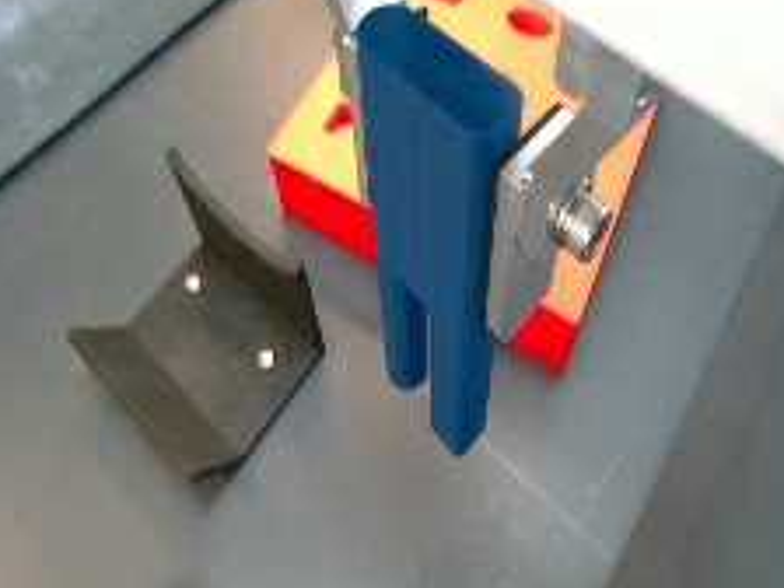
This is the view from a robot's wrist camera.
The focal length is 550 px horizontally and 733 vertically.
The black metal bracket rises 59 mm from the tabletop.
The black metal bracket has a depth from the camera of 366 mm.
